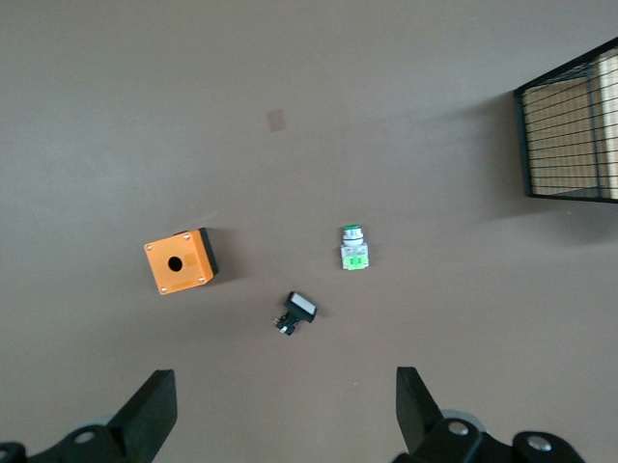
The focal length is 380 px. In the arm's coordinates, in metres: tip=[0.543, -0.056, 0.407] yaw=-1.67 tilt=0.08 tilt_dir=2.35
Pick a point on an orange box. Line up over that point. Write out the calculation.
Orange box: at (181, 259)
Going straight down, the gripper lands at: (320, 234)
Offset right in the picture ≈ -0.193 m
Offset up in the picture ≈ -0.023 m
Picture right, in the arm's axes = (cos(yaw), sin(yaw)) = (cos(-1.67), sin(-1.67)) = (-0.099, -0.995)
Picture up, in the arm's axes = (-sin(yaw), cos(yaw)) = (0.995, -0.099)
Move = offset right × picture right + offset up × picture up = -0.193 × (-0.099, -0.995) + (-0.023) × (0.995, -0.099) = (-0.004, 0.194) m
Target = tip + move = (0.543, -0.056) + (-0.004, 0.194) = (0.539, 0.138) m
Distance to move = √((-0.004)² + 0.194²) = 0.194 m
Lined up to begin with (within 0.02 m)? 0.194 ≥ 0.02, so no
